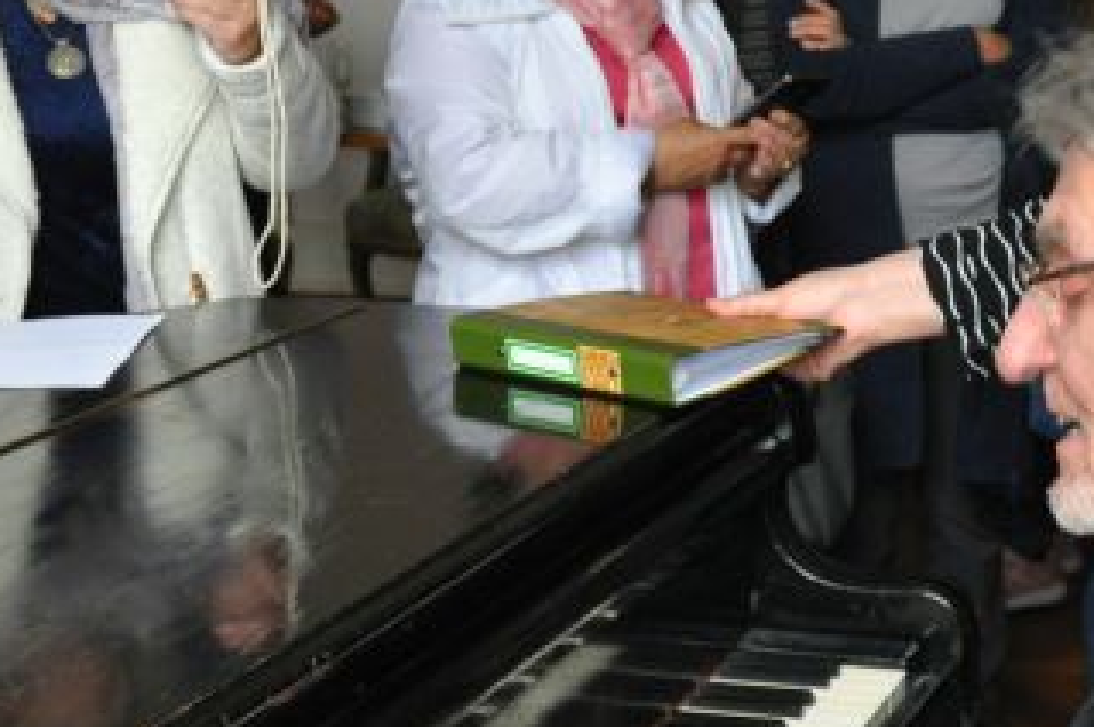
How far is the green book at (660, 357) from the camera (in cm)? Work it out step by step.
Edge pixels: (452, 319), (785, 369)
True size ~ 30.1 cm
Size in the image = sqrt((785 - 452)**2 + (369 - 319)**2) = 337 px
Focal length ~ 2500 px
Distance from the camera = focal length * true size / size in the image = 2500 * 30.1 / 337 = 223.3 cm
